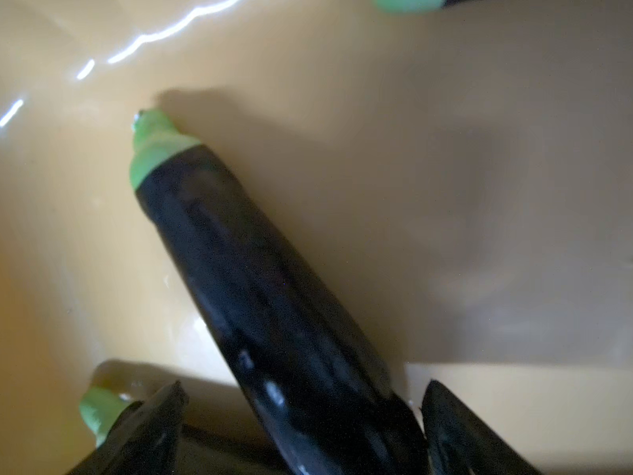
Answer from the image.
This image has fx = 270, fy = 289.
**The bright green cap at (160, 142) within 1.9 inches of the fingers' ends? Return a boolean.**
False

